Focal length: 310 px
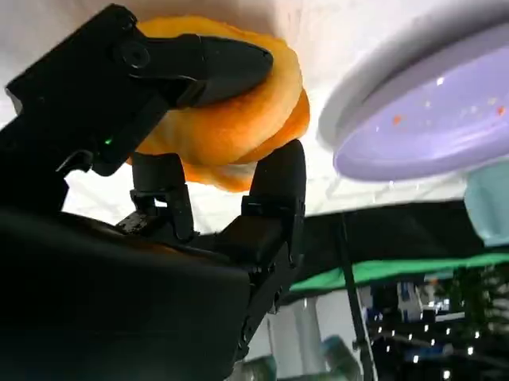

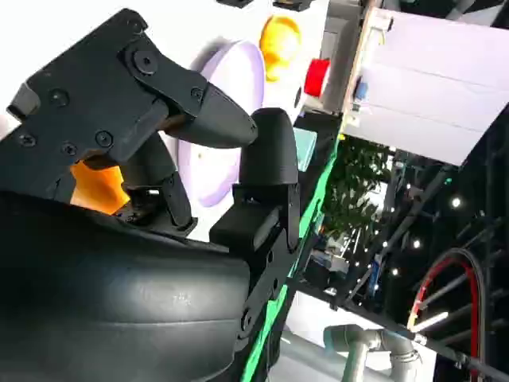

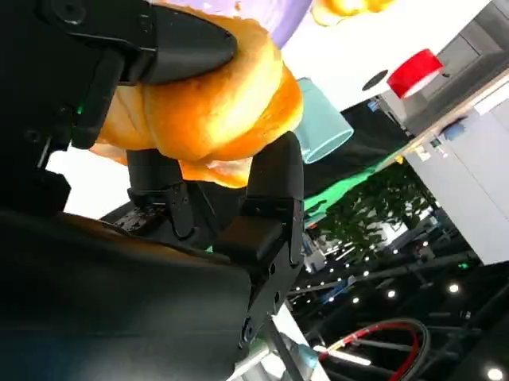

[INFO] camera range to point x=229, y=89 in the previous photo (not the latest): 37 centimeters
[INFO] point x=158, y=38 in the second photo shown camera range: 23 centimeters
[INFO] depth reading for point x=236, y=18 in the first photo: 13 centimeters
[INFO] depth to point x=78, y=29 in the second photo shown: 17 centimeters
